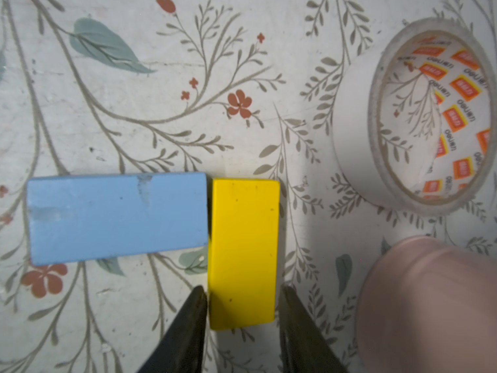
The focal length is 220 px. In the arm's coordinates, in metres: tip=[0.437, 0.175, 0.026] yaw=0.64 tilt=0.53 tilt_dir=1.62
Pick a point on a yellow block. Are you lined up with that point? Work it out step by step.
Yellow block: at (245, 252)
Going straight down, the gripper lands at: (245, 296)
Offset right in the image ≈ 0.000 m
Offset up in the image ≈ 0.019 m
Image right, in the arm's axes = (cos(yaw), sin(yaw)) = (cos(0.64), sin(0.64)) = (0.802, 0.597)
Image up, in the arm's axes = (-sin(yaw), cos(yaw)) = (-0.597, 0.802)
Move = offset right * image right + offset up * image up = 0.000 * (0.802, 0.597) + 0.019 * (-0.597, 0.802) = (-0.011, 0.015) m
Target = tip + move = (0.437, 0.175) + (-0.011, 0.015) = (0.426, 0.190) m
Length of the move = sqrt((-0.011)^2 + 0.015^2) = 0.019 m
Lined up (within 0.02 m)? 0.019 < 0.02, so yes
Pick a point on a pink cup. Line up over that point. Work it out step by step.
Pink cup: at (451, 303)
Going straight down, the gripper lands at: (245, 296)
Offset right in the image ≈ 0.087 m
Offset up in the image ≈ -0.002 m
Image right, in the arm's axes = (cos(yaw), sin(yaw)) = (cos(0.64), sin(0.64)) = (0.802, 0.597)
Image up, in the arm's axes = (-sin(yaw), cos(yaw)) = (-0.597, 0.802)
Move = offset right * image right + offset up * image up = 0.087 * (0.802, 0.597) + (-0.002) * (-0.597, 0.802) = (0.071, 0.050) m
Target = tip + move = (0.437, 0.175) + (0.071, 0.050) = (0.508, 0.225) m
Length of the move = sqrt(0.071^2 + 0.050^2) = 0.087 m
Already lined up (within 0.02 m)? 0.087 >= 0.02, so no
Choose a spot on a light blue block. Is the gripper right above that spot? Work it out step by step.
Light blue block: at (117, 217)
Going straight down, the gripper lands at: (245, 296)
Offset right in the image ≈ -0.050 m
Offset up in the image ≈ 0.036 m
Image right, in the arm's axes = (cos(yaw), sin(yaw)) = (cos(0.64), sin(0.64)) = (0.802, 0.597)
Image up, in the arm's axes = (-sin(yaw), cos(yaw)) = (-0.597, 0.802)
Move = offset right * image right + offset up * image up = -0.050 * (0.802, 0.597) + 0.036 * (-0.597, 0.802) = (-0.062, -0.001) m
Target = tip + move = (0.437, 0.175) + (-0.062, -0.001) = (0.375, 0.174) m
Length of the move = sqrt((-0.062)^2 + (-0.001)^2) = 0.062 m
Lined up (within 0.02 m)? 0.062 >= 0.02, so no
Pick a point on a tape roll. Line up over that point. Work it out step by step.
Tape roll: at (416, 115)
Going straight down, the gripper lands at: (245, 296)
Offset right in the image ≈ 0.116 m
Offset up in the image ≈ 0.084 m
Image right, in the arm's axes = (cos(yaw), sin(yaw)) = (cos(0.64), sin(0.64)) = (0.802, 0.597)
Image up, in the arm's axes = (-sin(yaw), cos(yaw)) = (-0.597, 0.802)
Move = offset right * image right + offset up * image up = 0.116 * (0.802, 0.597) + 0.084 * (-0.597, 0.802) = (0.043, 0.137) m
Target = tip + move = (0.437, 0.175) + (0.043, 0.137) = (0.480, 0.312) m
Length of the move = sqrt(0.043^2 + 0.137^2) = 0.144 m
Already lined up (within 0.02 m)? 0.144 >= 0.02, so no
